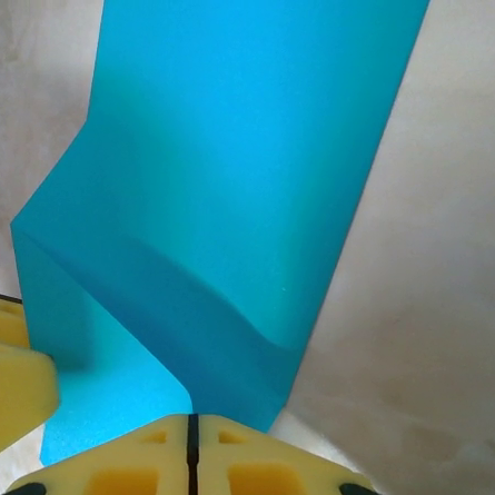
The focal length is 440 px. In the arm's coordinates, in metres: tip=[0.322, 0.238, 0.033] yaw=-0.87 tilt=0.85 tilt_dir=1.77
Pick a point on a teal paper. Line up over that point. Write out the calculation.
Teal paper: pixel (178, 241)
Where the gripper would land: (240, 416)
Gap right in the picture ≈ -0.020 m
Gap up in the picture ≈ 0.041 m
Picture right, in the arm's axes = (cos(yaw), sin(yaw)) = (cos(-0.87), sin(-0.87)) = (0.645, -0.764)
Picture up, in the arm's axes = (-sin(yaw), cos(yaw)) = (0.764, 0.645)
Move = gap right × picture right + gap up × picture up = -0.020 × (0.645, -0.764) + 0.041 × (0.764, 0.645) = (0.018, 0.042) m
Goal = tip + move = (0.322, 0.238) + (0.018, 0.042) = (0.340, 0.280) m
Distance to move = √(0.018² + 0.042²) = 0.046 m
Lined up before the move (within 0.02 m)? 0.046 ≥ 0.02, so no
